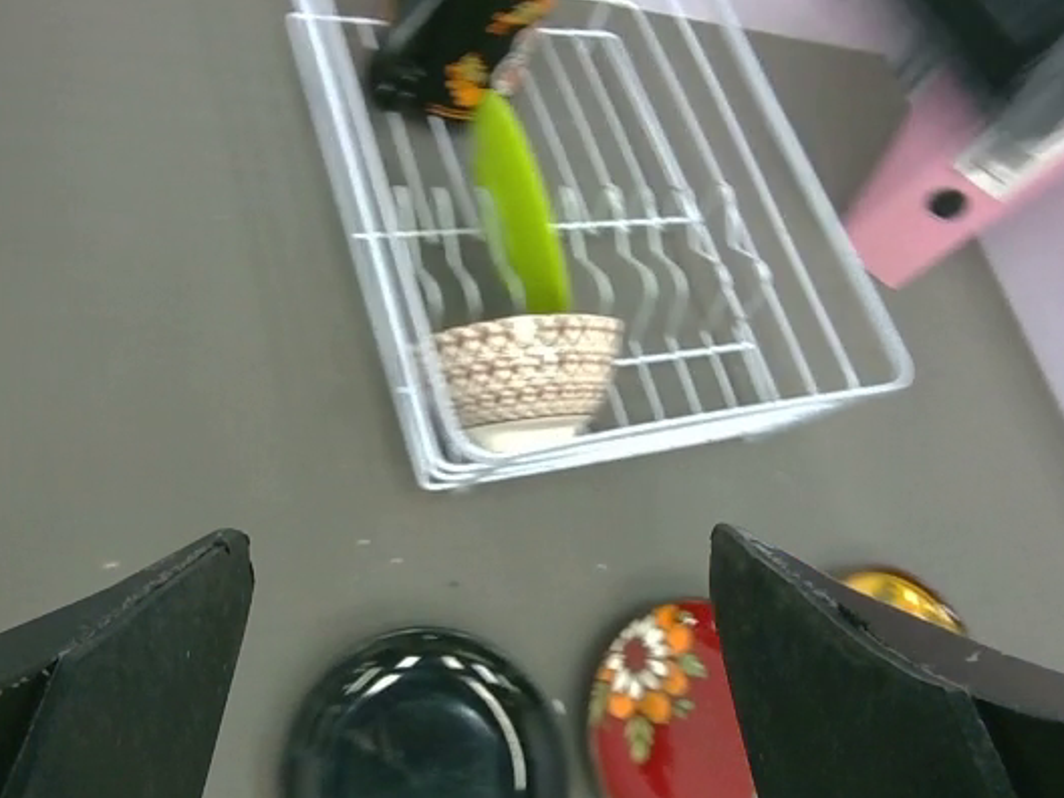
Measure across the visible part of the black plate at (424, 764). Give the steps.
Physical size ≈ 14.4 cm
Opposite edges: (283, 777), (565, 777)
Size in pixels = 565 − 283 = 282 px
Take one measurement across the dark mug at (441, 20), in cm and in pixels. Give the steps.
Physical size ≈ 8.8 cm
Opposite edges: (397, 5), (524, 50)
Size in pixels = √((524 − 397)² + (50 − 5)²) = 135 px
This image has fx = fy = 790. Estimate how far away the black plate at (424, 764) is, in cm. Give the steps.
Distance from the camera = focal length × physical size ÷ size in pixels = 790 × 14.4 ÷ 282 = 40.3 cm
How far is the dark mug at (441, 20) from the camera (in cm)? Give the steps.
Distance from the camera = focal length × physical size ÷ size in pixels = 790 × 8.8 ÷ 135 = 51.5 cm
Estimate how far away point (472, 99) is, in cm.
54.5
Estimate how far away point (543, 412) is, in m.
0.388
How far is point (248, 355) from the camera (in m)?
0.461
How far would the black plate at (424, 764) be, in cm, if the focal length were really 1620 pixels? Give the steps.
Distance from the camera = focal length × physical size ÷ size in pixels = 1620 × 14.4 ÷ 282 = 82.7 cm
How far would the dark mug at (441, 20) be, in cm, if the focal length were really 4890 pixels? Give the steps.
Distance from the camera = focal length × physical size ÷ size in pixels = 4890 × 8.8 ÷ 135 = 318.8 cm
